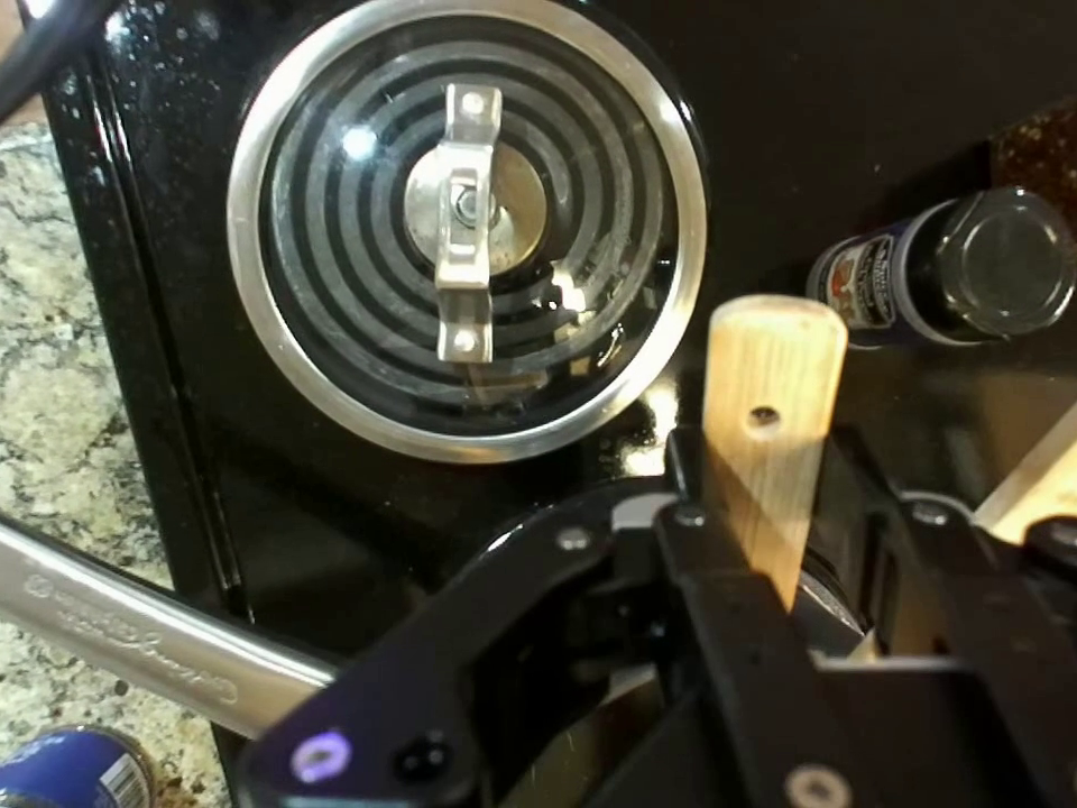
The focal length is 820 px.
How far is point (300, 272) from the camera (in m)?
0.312
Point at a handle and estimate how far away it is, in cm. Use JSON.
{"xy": [178, 652], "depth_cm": 21.0}
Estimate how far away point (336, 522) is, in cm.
32.9
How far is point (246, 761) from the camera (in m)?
0.081
